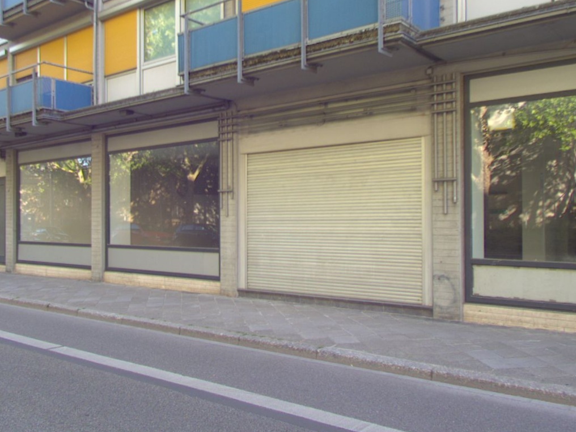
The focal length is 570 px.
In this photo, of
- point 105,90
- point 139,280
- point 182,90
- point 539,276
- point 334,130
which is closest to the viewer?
point 539,276

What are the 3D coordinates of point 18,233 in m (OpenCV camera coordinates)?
(-7.45, 0.48, 14.82)

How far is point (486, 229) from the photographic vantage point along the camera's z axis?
342 inches

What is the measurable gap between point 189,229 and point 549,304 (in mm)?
14714

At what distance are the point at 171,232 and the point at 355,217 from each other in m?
12.0

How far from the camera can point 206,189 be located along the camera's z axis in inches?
848

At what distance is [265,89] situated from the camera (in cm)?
967

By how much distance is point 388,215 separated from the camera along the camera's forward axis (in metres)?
8.88

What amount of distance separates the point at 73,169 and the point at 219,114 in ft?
24.7

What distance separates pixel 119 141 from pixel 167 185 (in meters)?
7.39

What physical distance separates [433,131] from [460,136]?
44 cm

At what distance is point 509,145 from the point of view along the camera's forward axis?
12.9 metres

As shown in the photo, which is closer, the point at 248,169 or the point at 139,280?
the point at 248,169

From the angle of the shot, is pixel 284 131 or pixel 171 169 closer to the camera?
pixel 284 131

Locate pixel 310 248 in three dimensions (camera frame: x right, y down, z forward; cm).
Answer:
(36, 52, 961)

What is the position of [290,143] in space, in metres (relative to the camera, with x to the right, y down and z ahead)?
(0.03, -1.22, 9.84)

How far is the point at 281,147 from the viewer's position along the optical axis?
994 centimetres

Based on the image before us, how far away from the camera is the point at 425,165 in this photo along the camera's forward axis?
338 inches

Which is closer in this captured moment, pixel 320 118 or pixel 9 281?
pixel 320 118

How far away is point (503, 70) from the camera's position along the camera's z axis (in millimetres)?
7972

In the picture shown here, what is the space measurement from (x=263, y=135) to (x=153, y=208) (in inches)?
396

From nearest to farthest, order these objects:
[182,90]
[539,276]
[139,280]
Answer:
[539,276]
[182,90]
[139,280]

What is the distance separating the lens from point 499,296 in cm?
811
